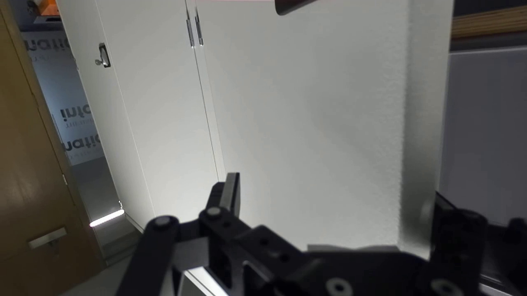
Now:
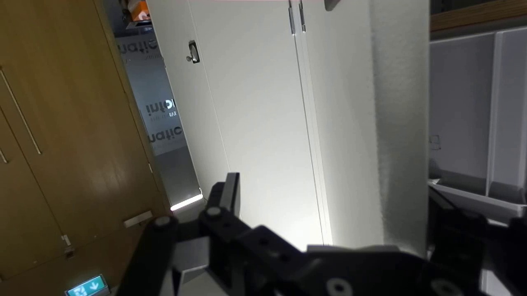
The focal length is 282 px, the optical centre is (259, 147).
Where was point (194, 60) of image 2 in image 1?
[105, 64]
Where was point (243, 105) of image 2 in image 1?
[154, 116]
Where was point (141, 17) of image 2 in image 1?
[49, 12]
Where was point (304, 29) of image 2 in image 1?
[201, 43]
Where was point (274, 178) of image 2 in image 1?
[186, 191]
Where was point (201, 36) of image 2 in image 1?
[110, 40]
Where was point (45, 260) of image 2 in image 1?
out of view
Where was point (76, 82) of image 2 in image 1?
out of view
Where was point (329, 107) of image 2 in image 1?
[228, 122]
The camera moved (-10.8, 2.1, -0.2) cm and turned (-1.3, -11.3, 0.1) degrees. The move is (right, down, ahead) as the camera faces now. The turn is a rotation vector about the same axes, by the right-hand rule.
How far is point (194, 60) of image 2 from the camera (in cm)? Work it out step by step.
In image 1: (105, 64)
Lens distortion: small
With the camera's turn undone = (105, 64) rotated by (1.3, 11.3, -0.1) degrees = (170, 64)
Parallax in x = 170 - 194 = -24 px
Pixels from centre = 170 - 259 = -89 px
Depth = (focal length * move right - pixels from centre * move ahead) / parallax = (282 * (-10.8) - (-89) * (-0.2)) / (-24) = (-3045.6 - 17.8) / (-24) = -3063.4 / (-24) = 127.6 cm
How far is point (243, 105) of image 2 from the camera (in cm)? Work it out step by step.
In image 1: (154, 116)
Lens distortion: small
With the camera's turn undone = (154, 116) rotated by (1.3, 11.3, -0.1) degrees = (213, 111)
Parallax in x = 213 - 243 = -30 px
Pixels from centre = 213 - 259 = -46 px
Depth = (focal length * move right - pixels from centre * move ahead) / parallax = (282 * (-10.8) - (-46) * (-0.2)) / (-30) = (-3045.6 - 9.2) / (-30) = -3054.8 / (-30) = 101.8 cm
